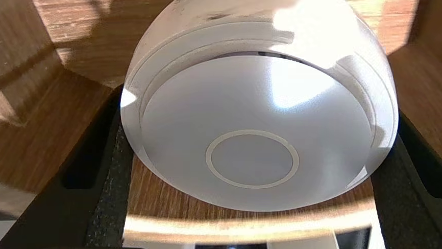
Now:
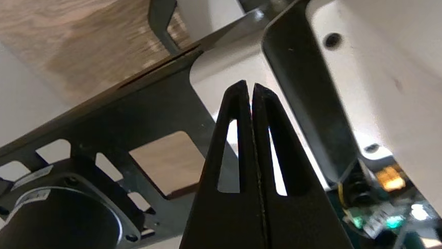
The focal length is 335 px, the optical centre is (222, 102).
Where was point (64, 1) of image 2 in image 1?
hidden
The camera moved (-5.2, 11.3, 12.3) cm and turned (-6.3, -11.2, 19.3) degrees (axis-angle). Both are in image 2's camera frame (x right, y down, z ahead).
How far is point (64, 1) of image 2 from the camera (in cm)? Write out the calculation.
In image 1: hidden, so can't triangulate
Depth by eye ≈ 78.0 cm
